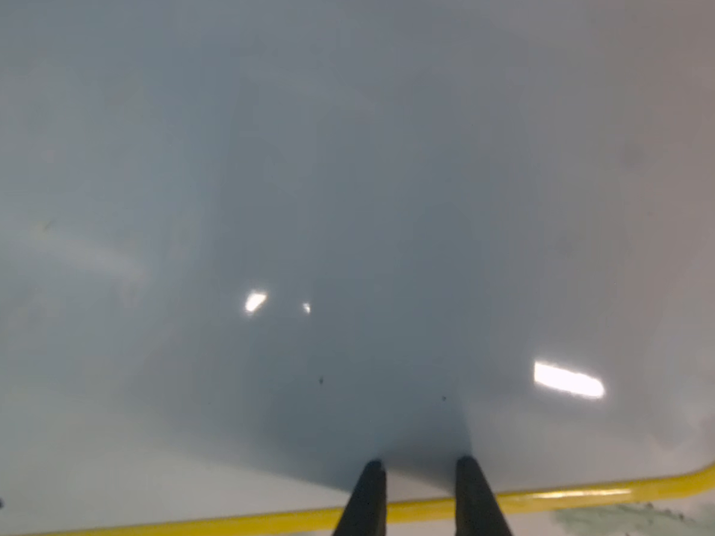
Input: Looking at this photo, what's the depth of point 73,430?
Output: 104 mm
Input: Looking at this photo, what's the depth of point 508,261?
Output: 73 mm
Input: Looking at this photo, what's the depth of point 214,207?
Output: 78 mm
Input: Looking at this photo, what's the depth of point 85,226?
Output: 84 mm
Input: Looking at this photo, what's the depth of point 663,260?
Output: 69 mm
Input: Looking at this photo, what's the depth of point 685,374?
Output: 76 mm
